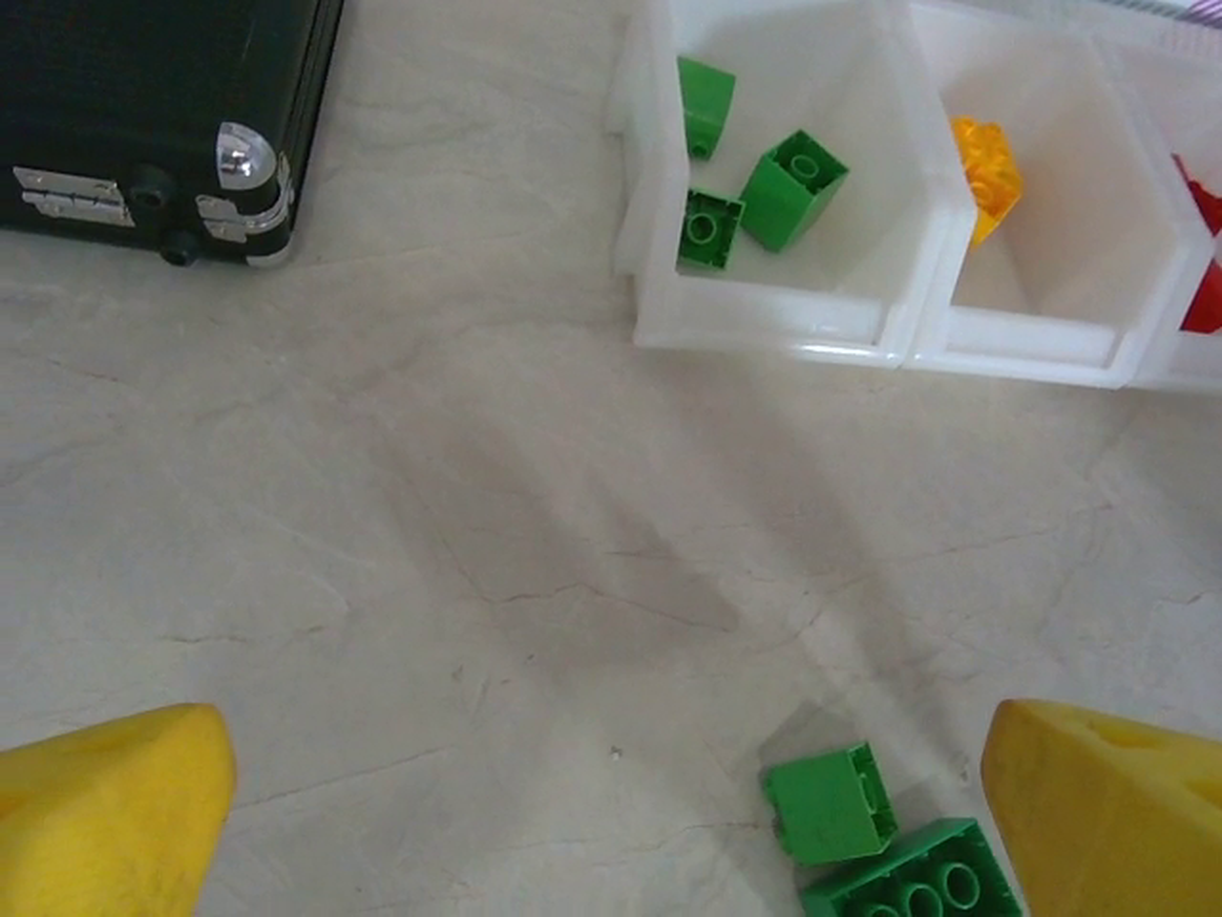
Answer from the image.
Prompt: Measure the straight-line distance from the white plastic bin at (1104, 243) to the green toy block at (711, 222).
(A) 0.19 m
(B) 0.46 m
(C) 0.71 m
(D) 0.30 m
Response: A

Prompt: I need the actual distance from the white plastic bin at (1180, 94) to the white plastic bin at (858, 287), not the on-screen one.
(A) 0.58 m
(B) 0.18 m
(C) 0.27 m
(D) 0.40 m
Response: D

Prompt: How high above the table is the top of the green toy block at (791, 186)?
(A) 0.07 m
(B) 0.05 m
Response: B

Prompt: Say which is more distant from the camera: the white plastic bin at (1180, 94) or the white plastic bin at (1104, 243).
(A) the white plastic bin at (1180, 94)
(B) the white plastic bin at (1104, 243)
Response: A

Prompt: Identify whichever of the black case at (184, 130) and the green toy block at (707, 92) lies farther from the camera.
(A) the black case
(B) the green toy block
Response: B

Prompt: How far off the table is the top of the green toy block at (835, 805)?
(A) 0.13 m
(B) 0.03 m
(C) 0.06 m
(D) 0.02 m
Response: B

